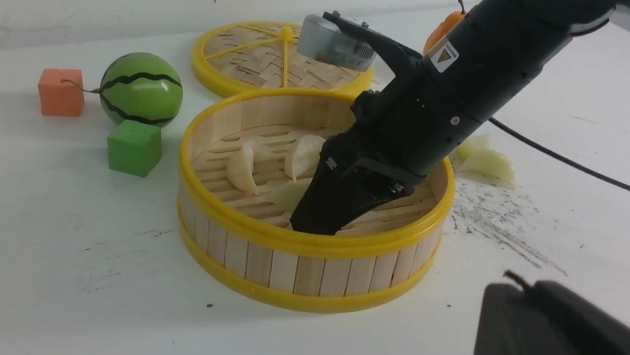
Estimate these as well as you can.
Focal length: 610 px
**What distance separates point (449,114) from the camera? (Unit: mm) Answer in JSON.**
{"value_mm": 382}

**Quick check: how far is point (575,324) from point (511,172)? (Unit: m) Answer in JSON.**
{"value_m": 0.525}

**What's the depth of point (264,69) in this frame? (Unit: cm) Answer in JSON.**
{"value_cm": 67.2}

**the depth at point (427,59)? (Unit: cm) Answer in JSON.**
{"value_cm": 38.3}

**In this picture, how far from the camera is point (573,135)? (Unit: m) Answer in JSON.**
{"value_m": 0.719}

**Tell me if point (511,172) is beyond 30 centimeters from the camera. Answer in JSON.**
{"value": true}

